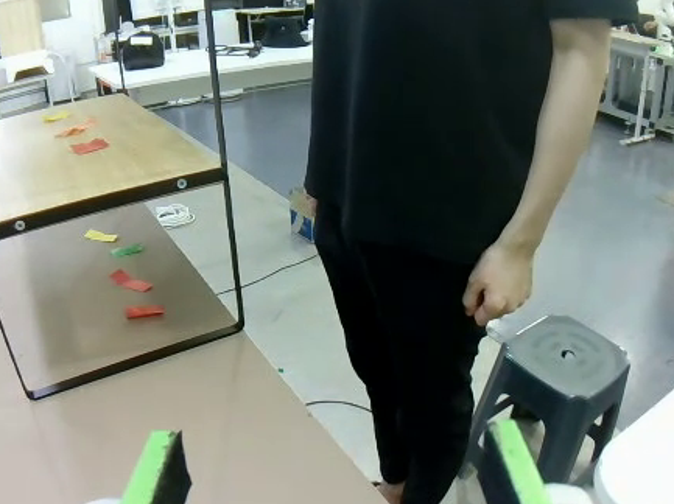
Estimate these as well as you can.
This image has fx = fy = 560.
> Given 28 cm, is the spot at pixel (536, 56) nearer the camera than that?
No.
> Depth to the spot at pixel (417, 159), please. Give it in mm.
605 mm.
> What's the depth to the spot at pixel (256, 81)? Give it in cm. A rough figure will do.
197 cm.
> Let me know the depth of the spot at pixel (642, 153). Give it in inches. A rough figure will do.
137 in.
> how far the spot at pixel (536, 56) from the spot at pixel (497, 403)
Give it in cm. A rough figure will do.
92 cm.
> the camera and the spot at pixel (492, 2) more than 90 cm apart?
No.
